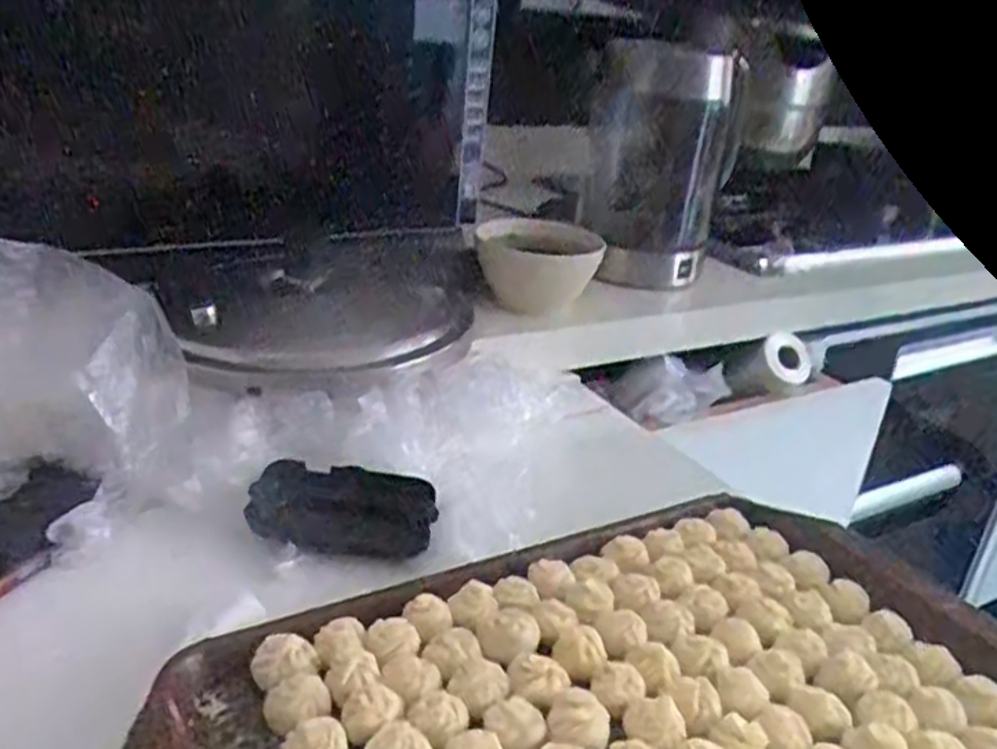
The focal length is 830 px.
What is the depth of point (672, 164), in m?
0.73
